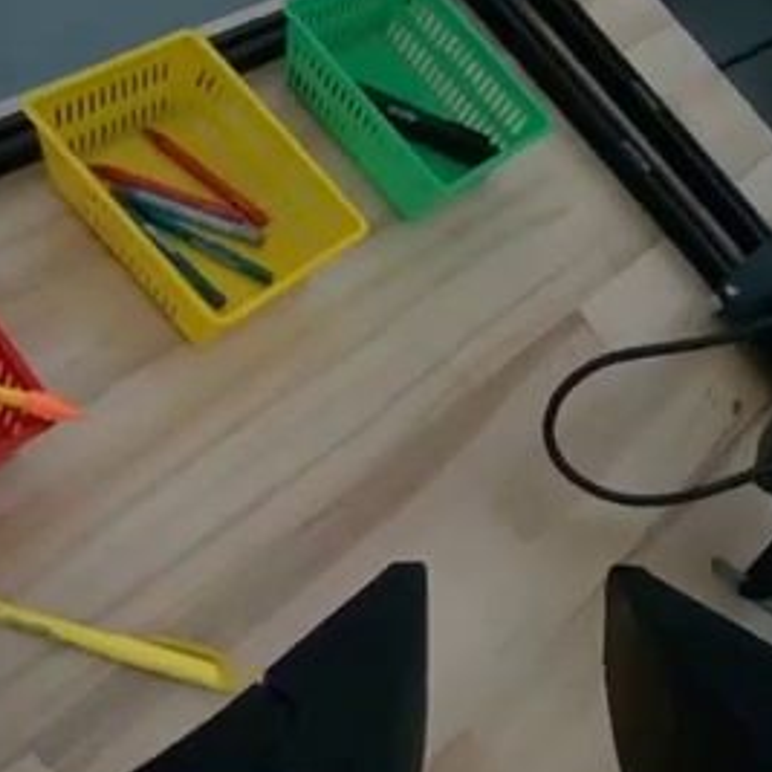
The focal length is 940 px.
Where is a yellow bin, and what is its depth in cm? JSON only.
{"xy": [174, 88], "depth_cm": 52.9}
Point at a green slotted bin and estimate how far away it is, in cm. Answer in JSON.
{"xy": [380, 30], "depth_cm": 63.9}
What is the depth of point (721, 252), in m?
0.693
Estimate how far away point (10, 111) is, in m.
0.497
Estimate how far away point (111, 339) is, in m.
0.491
